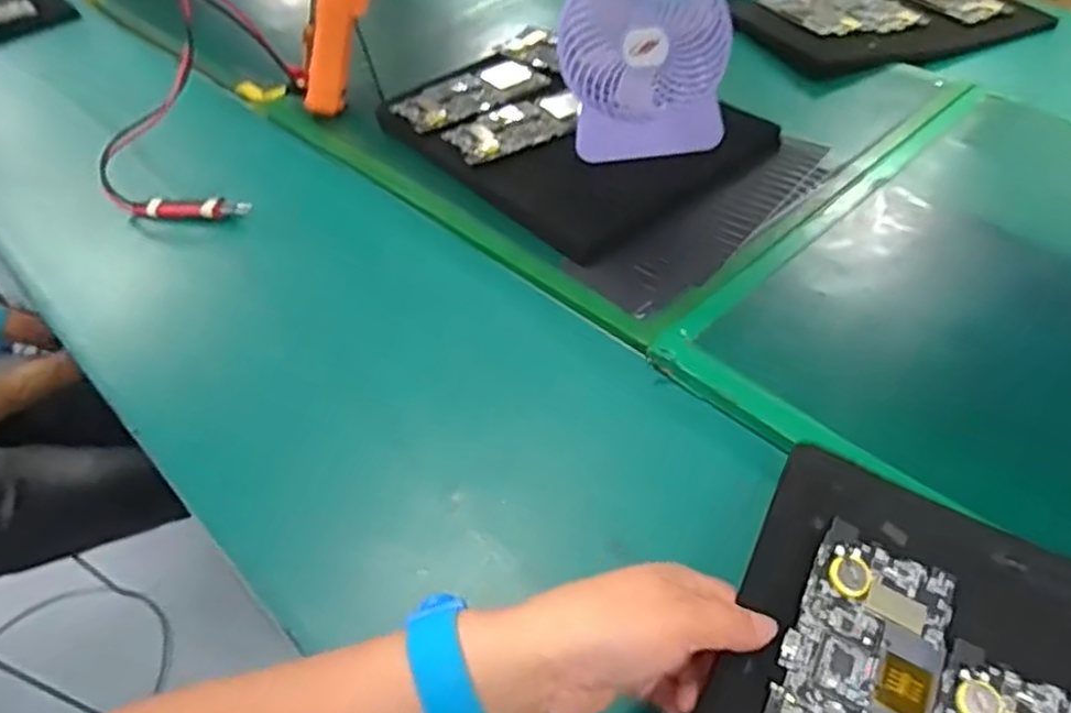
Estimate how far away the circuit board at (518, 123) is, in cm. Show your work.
Endpoints: (454, 149), (579, 105)
Actual span ≈ 13.1 cm
Apparent span = √((579 − 454)² + (149 − 105)²) = 133 px
Focal length ≈ 750 px
Depth = focal length × actual span ÷ apparent span = 750 × 13.1 ÷ 133 = 73.9 cm
